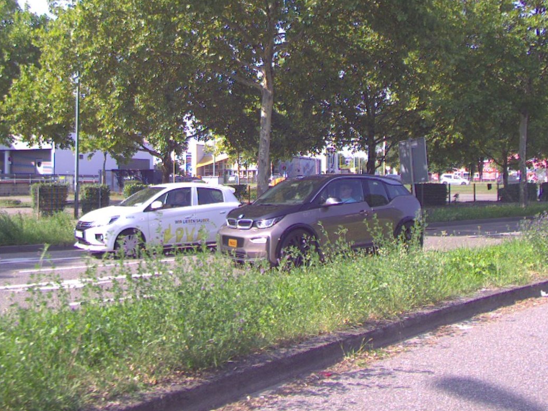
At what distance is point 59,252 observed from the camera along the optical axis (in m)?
10.4

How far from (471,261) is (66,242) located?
28.0 ft

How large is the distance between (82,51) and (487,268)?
1344 centimetres

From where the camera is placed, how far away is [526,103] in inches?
1004

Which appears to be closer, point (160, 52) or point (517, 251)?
point (517, 251)

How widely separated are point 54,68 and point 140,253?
8924mm

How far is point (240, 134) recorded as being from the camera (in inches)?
980

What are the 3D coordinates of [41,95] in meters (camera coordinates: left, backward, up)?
(10.56, -22.16, 4.76)

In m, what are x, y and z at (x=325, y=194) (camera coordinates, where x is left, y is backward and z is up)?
(-1.00, -10.58, 0.22)

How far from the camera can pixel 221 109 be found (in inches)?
940

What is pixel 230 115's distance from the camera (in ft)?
78.4

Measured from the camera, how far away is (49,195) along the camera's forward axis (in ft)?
66.5

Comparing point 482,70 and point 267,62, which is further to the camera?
point 482,70

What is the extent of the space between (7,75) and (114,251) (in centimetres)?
2238

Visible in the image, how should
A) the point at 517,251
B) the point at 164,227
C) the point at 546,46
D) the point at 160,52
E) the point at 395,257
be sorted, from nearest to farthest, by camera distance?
the point at 395,257 < the point at 517,251 < the point at 164,227 < the point at 160,52 < the point at 546,46

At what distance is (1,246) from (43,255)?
5.78 feet

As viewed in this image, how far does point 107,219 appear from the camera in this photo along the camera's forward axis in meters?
10.0

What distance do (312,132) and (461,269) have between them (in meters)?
24.7

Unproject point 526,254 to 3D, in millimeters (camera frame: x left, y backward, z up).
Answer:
(-3652, -8152, -660)

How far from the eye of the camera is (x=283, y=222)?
8.67 metres

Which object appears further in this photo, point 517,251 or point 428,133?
point 428,133

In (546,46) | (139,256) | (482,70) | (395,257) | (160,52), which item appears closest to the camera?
(395,257)

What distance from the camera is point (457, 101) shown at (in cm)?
2273
